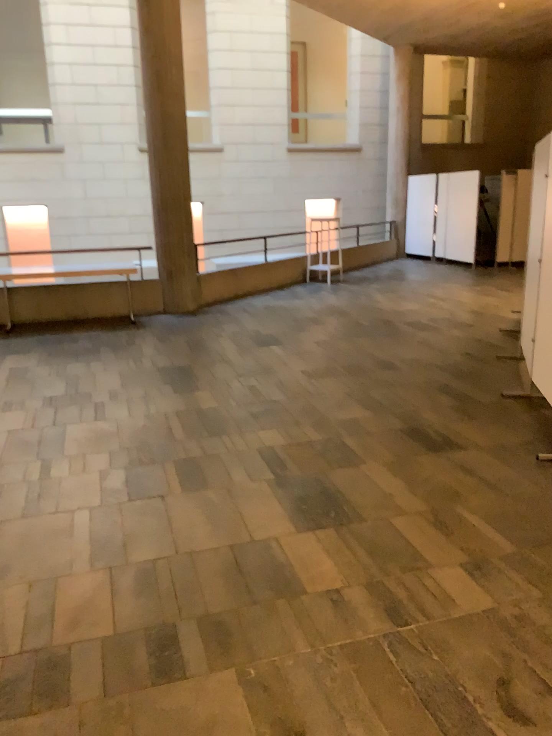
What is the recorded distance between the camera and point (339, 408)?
14.7ft

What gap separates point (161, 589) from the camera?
2.49 m

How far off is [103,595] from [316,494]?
1.23 metres

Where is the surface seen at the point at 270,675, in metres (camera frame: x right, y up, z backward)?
(-0.01, -1.04, -2.02)

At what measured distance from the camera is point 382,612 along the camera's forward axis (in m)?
2.32

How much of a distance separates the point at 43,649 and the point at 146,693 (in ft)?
1.49

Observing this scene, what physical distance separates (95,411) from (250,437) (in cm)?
129

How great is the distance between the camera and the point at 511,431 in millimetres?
4027

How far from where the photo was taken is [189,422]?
4.29m

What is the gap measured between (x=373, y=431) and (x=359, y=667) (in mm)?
2122

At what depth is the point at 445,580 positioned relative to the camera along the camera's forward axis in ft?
8.17

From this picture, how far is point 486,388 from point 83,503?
316 centimetres

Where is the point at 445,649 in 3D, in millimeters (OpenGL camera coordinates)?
(589, -999, -2119)

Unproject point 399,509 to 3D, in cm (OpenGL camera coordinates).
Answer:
(62, -74, -307)

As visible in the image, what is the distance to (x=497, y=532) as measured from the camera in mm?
2842

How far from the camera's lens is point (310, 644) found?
2.16 m

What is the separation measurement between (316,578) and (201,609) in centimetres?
49

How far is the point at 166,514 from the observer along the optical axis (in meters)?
3.09
